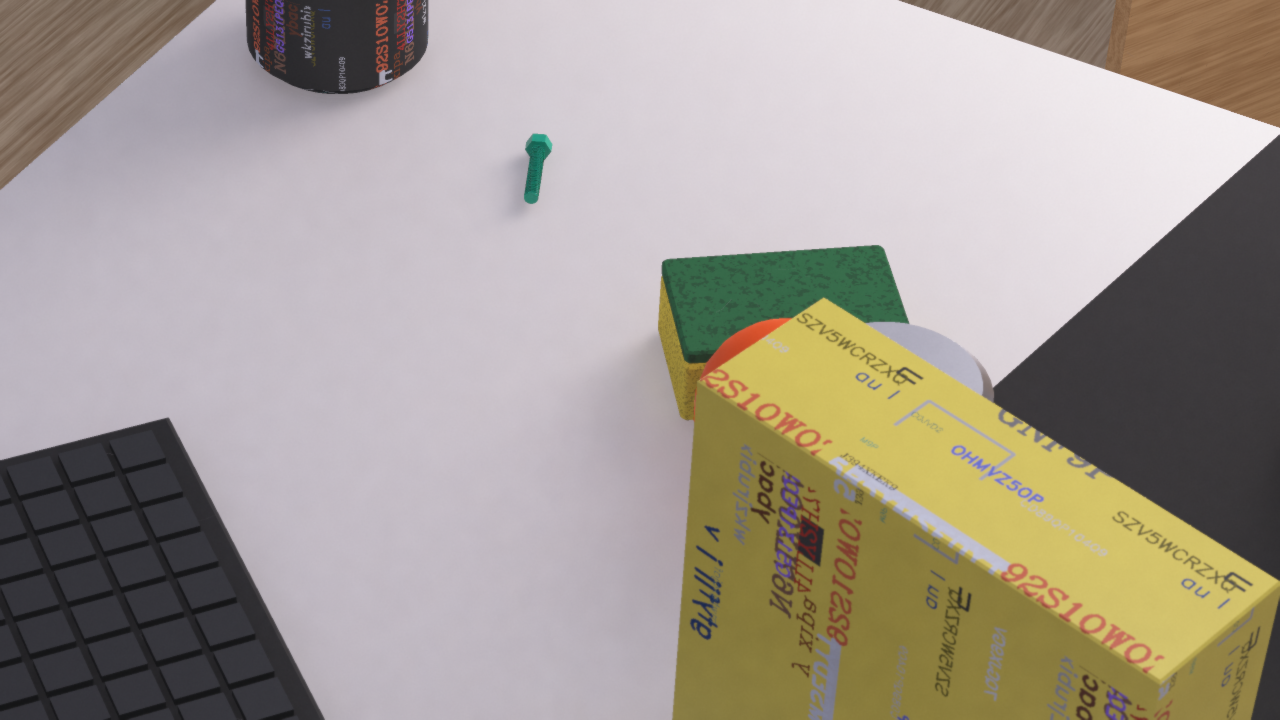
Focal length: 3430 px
Input: What depth would a depth sensor at the camera report for the bolt at (537, 156)? Reply in plain English.
Output: The photo places the bolt at (537, 156) at a depth of 138.7 cm.
Input: Camera-to-pixel (894, 702) range? Reply in plain English.
Output: Pixel (894, 702) has a depth from the camera of 98.6 cm.
Input: Pixel (920, 627) vs pixel (293, 315): is the first one nearer the camera?
Output: Yes.
